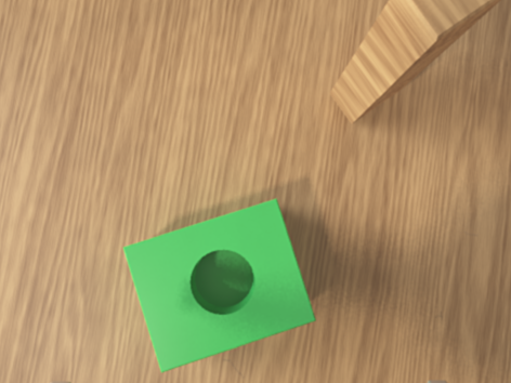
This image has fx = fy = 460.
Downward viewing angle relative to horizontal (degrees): 84
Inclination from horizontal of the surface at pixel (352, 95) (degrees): 90
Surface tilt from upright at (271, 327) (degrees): 90
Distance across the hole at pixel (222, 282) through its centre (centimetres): 2.5
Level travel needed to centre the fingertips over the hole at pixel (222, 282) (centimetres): 2.5
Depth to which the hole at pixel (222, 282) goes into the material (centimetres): 1.9
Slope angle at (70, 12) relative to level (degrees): 0
